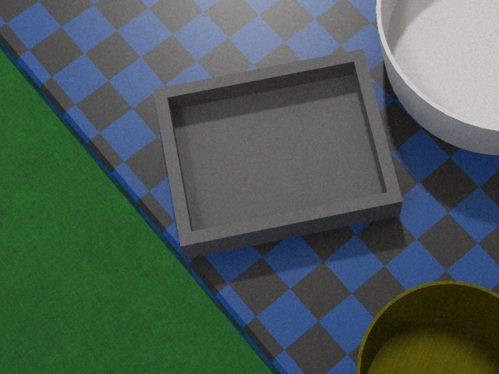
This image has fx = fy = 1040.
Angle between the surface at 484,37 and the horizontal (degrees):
0
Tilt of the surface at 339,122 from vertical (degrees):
90
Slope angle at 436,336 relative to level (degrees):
0
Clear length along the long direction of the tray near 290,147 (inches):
3
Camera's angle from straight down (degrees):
22
